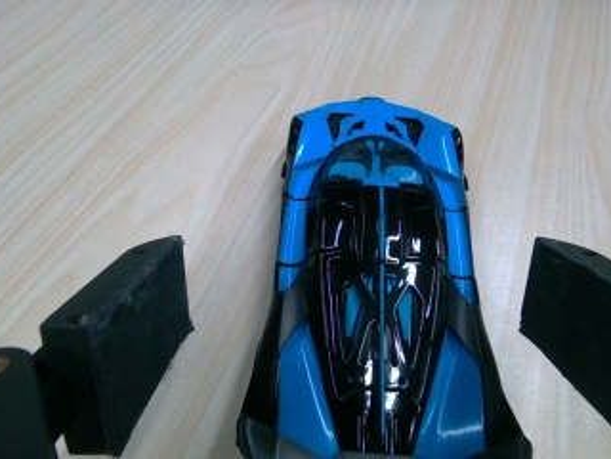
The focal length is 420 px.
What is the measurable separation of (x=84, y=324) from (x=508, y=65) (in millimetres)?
231

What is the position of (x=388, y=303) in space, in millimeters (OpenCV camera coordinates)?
(23, 20, 114)

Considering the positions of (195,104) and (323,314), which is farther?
(195,104)

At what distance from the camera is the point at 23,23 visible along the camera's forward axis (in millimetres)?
237

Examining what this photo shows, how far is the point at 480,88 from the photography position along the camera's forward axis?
206mm

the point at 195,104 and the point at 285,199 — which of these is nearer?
the point at 285,199

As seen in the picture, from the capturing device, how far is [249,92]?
8.10 inches

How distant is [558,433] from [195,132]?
0.591 feet

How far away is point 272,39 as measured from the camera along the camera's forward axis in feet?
0.75

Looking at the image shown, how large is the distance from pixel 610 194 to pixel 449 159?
82 millimetres

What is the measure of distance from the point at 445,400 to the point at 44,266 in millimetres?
147

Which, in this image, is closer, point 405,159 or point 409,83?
point 405,159

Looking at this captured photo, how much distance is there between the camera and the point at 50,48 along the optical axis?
22.6 centimetres

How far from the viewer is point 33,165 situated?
0.18m

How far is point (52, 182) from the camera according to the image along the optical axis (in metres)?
0.18

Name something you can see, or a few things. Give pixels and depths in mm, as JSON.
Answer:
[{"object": "glossy blue car", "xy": [377, 287], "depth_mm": 116}]

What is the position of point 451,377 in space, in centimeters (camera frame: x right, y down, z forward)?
(3.8, 3.8, 10.6)

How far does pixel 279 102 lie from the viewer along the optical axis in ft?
0.66
